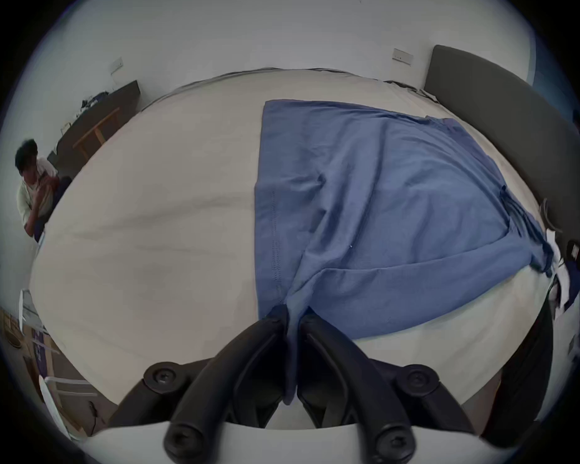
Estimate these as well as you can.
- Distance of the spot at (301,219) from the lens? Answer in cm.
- ~17 cm
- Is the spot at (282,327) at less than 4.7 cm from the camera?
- no
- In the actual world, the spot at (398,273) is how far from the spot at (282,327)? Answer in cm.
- ~11 cm
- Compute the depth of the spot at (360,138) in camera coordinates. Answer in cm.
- ~25 cm
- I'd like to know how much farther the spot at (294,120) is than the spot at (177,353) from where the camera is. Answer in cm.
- ~20 cm
